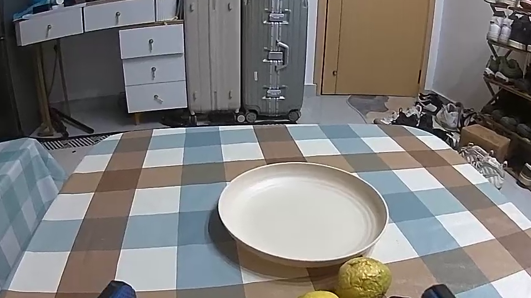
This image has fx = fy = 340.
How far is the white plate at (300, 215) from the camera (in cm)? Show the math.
True span ~ 19.7 cm
Edge pixels: (219, 214), (387, 214)
Span in pixels = 387 - 219 = 168 px
Distance from the camera = focal length * true span / span in pixels = 340 * 19.7 / 168 = 39.9 cm
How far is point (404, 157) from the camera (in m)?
0.577
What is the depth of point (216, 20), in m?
1.594
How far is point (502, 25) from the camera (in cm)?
134.8
